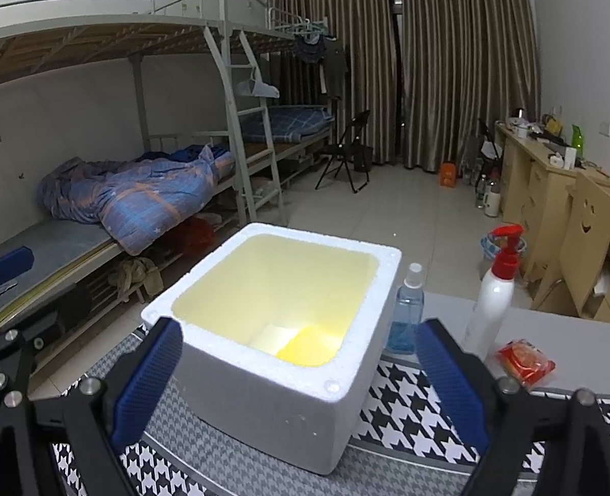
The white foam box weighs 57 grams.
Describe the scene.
A white foam box sits open on a patterned table covering between two dark gripper fingers, with two bottles and a small red packet to its right. Behind it are metal-framed bunks with rumpled bedding, a black folding chair and long striped curtains. A cluttered wooden desk stands along the right wall.
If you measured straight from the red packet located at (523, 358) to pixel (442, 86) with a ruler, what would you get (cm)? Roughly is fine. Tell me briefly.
346cm
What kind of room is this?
A dorm room
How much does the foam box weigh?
57 grams
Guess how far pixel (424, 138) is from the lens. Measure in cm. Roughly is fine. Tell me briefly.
The camera is 331cm from pixel (424, 138).
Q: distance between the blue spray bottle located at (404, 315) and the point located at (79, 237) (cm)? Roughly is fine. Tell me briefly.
Roughly 155cm.
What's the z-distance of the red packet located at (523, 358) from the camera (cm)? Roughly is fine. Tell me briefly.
It's about 31cm away.
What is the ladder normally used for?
Climbing to the upper bunk
